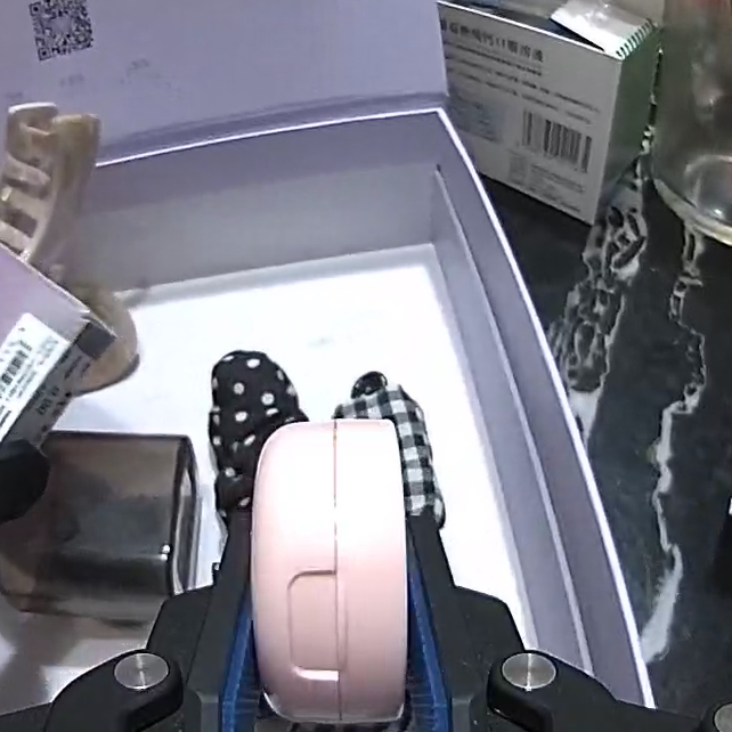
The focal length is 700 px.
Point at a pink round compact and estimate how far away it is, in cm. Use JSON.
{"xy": [326, 479], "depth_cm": 9.5}
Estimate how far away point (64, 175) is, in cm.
17.9
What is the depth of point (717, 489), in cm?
17.6
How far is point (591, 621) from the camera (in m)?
0.119
